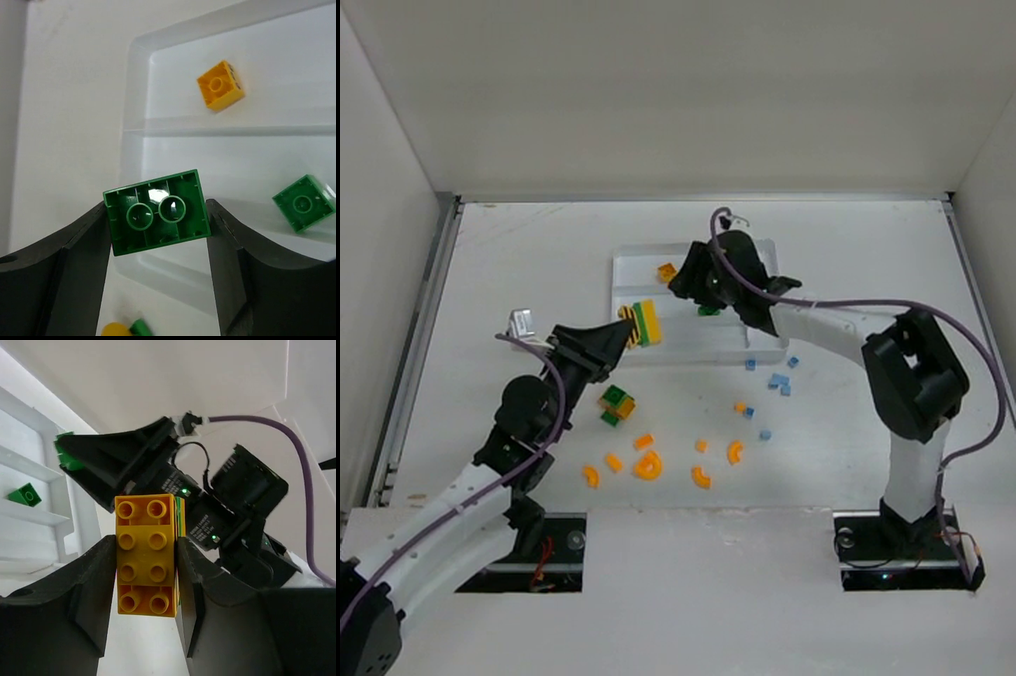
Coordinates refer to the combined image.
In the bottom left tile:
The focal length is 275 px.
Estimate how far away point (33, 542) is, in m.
0.388
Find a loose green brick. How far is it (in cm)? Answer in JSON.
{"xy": [24, 494], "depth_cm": 37.4}
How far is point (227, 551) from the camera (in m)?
0.308
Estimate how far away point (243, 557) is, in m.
0.299
